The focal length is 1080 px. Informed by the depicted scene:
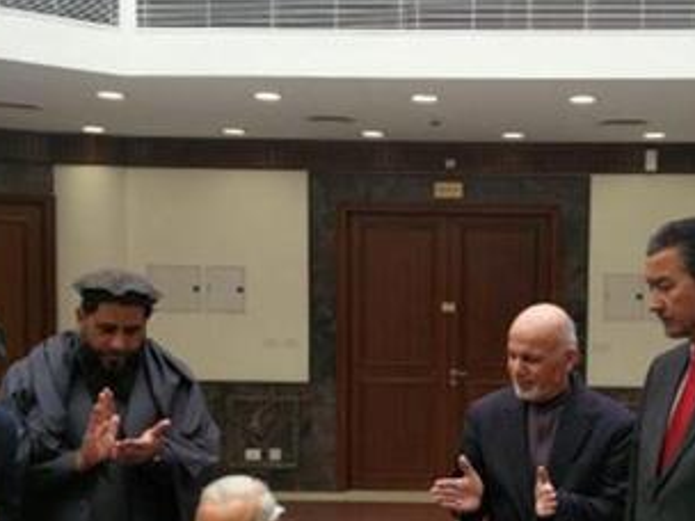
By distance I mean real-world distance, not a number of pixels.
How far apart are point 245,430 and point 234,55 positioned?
3.67 m

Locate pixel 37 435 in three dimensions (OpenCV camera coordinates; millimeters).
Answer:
(-800, 460, 2896)

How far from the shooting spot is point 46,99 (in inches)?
267

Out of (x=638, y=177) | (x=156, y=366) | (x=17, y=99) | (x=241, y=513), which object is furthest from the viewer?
(x=638, y=177)

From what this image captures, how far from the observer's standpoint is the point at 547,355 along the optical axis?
2502mm

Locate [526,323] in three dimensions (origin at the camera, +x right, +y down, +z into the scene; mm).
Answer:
(424, 148, 2514)

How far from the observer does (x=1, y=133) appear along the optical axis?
8.25 m

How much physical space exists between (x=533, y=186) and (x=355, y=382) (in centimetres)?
207

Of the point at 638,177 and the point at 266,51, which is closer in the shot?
the point at 266,51

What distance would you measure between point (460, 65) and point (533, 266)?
3084mm

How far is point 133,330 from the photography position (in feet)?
9.80

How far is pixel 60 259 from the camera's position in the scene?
8475 millimetres

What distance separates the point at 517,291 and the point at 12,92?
152 inches

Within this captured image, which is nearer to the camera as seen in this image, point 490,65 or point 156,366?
point 156,366

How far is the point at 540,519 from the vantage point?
2.46 meters

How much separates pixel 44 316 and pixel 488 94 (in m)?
3.98

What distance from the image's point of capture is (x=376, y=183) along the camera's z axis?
850 cm

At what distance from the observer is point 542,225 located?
8339 millimetres

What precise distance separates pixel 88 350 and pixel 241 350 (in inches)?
217

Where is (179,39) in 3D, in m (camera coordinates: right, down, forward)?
(-0.84, -1.12, 5.80)

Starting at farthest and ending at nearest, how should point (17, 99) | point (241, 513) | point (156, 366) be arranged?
point (17, 99)
point (156, 366)
point (241, 513)

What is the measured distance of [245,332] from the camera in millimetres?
8531

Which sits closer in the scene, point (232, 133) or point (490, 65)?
point (490, 65)
